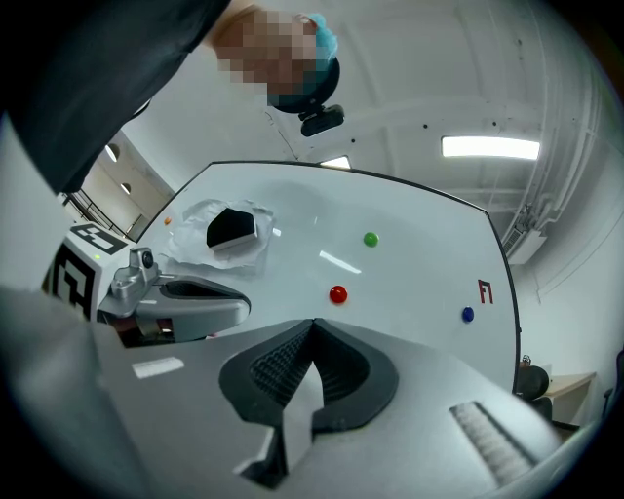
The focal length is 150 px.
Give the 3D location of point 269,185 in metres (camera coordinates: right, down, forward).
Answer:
(-0.134, -0.189, 0.421)

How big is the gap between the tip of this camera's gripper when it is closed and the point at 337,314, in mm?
139

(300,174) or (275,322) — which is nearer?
(275,322)

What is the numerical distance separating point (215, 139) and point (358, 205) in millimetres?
2515

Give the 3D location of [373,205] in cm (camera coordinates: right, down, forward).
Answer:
(15.5, -10.8, 35.3)

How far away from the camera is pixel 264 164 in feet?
1.667

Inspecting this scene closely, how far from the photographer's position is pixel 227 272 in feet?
0.894

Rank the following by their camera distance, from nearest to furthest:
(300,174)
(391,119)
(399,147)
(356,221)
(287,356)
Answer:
(287,356) < (356,221) < (300,174) < (391,119) < (399,147)

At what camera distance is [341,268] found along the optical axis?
268mm

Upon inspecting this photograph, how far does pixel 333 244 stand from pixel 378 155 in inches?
95.54

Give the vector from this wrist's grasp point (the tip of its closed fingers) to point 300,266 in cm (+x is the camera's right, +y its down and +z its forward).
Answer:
(-1.7, -1.7, 16.7)

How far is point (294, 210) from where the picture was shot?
35.6 centimetres

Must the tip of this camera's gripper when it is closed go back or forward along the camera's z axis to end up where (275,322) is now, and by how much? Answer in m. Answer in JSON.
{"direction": "forward", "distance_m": 0.116}

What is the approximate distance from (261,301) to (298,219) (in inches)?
7.66

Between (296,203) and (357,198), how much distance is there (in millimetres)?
159

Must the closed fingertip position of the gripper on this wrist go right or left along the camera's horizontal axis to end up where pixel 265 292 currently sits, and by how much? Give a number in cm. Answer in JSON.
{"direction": "left", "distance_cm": 7.8}

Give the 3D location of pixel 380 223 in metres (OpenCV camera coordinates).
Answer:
(0.156, -0.055, 0.321)

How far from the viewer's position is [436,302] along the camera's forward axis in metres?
0.219

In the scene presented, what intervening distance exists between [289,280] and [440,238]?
0.362m

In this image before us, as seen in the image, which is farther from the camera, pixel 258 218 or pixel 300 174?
pixel 300 174

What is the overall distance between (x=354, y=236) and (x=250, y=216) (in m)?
0.231

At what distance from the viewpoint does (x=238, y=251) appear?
0.972 ft

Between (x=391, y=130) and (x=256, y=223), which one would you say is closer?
(x=256, y=223)

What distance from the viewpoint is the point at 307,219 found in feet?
1.102

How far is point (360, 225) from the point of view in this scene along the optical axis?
31.9 cm

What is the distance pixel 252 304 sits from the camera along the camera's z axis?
0.238m

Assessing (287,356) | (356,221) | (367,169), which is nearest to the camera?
(287,356)
